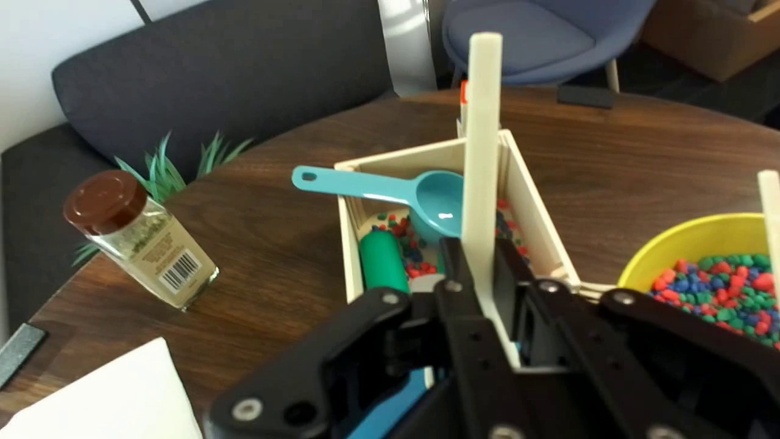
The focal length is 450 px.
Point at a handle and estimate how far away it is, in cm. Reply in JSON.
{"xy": [323, 180], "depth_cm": 30.8}
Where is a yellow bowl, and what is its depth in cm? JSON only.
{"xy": [729, 233], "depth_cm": 26.0}
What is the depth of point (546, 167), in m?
0.38
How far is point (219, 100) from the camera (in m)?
1.20
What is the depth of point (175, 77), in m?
1.17
